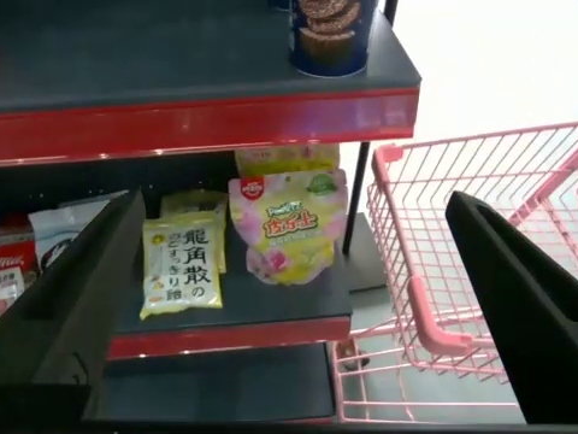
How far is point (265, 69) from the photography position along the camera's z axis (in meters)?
0.314

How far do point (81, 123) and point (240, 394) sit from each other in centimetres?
86.0

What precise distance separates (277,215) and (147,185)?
1.085 feet

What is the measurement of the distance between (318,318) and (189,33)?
1.529ft

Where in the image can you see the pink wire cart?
[436,330]

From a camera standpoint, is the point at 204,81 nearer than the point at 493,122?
Yes

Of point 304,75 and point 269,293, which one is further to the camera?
point 269,293

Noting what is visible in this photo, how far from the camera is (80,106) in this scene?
0.286 m

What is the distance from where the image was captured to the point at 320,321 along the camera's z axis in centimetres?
65.0

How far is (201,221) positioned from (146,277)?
13.8 centimetres

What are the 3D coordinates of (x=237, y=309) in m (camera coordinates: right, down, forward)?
(-0.086, 0.153, 0.650)

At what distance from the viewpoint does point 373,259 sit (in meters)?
1.350

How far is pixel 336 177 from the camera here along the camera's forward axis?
0.587 metres

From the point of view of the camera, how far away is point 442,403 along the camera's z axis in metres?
1.032

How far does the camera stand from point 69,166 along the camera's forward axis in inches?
28.67

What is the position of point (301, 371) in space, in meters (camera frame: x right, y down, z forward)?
(0.031, 0.401, 1.025)

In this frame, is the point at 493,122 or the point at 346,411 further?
the point at 493,122

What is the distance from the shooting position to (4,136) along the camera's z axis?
286 mm
